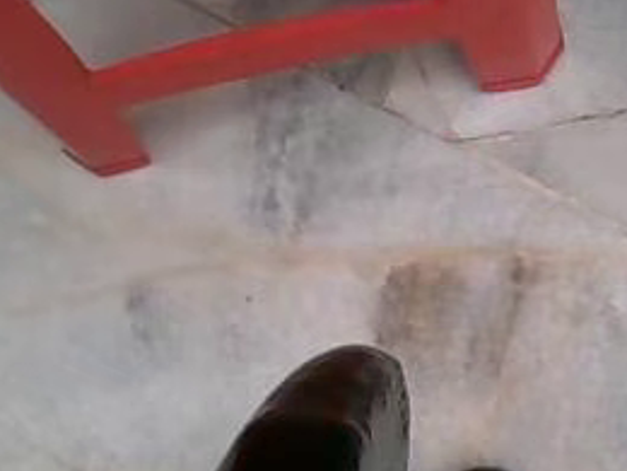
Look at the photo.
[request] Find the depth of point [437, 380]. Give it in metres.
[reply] 0.638 m
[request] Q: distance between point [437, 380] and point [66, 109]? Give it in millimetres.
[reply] 282 mm
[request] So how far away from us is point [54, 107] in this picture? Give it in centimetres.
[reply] 58.5 cm
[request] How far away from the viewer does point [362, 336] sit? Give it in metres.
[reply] 0.652 m
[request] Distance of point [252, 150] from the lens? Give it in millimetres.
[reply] 684 mm
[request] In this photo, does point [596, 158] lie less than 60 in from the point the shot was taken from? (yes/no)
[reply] Yes
